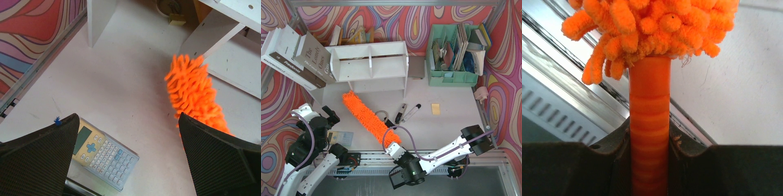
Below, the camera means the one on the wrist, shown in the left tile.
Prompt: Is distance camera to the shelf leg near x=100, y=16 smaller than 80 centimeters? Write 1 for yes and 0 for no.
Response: 1

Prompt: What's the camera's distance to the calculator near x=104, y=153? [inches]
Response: 13.6

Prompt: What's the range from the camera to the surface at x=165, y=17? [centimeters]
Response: 53.0

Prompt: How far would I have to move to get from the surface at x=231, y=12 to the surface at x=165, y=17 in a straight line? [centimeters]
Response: 33.4

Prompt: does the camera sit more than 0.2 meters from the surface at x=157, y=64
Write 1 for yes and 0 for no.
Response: 1

